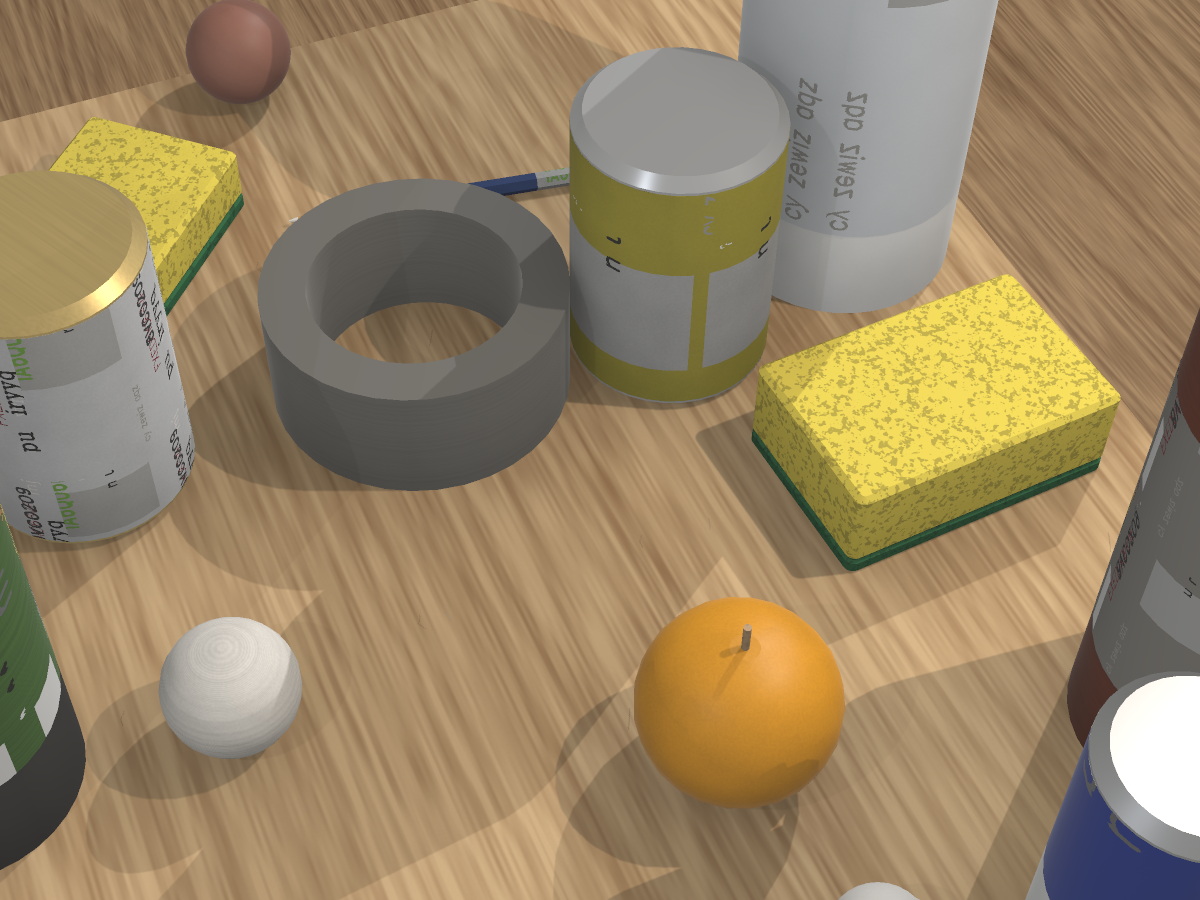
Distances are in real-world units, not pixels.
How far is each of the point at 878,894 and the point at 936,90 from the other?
0.276m

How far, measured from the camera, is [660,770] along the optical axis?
1.927ft

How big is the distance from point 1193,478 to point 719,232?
19.4 cm

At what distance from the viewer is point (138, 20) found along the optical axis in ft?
7.665

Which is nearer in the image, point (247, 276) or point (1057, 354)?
point (1057, 354)

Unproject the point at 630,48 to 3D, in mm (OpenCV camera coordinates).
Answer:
(13, -174, 845)

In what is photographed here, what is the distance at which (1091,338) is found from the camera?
2.017 meters

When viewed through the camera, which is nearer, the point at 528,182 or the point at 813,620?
the point at 813,620

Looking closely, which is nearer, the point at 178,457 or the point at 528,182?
the point at 178,457

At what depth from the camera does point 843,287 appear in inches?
28.86

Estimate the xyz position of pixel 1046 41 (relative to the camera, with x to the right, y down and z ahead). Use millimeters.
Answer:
(534, -488, 2332)

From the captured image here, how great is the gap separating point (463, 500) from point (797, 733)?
0.554ft

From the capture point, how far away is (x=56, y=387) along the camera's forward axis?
1.984 ft

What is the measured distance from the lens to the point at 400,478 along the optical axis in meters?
0.680

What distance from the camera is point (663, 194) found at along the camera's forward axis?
24.83 inches

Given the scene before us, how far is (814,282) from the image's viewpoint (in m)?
0.734

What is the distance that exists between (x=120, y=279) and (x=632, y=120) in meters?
0.175

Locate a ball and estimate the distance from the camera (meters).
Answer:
(230, 687), 0.584 meters
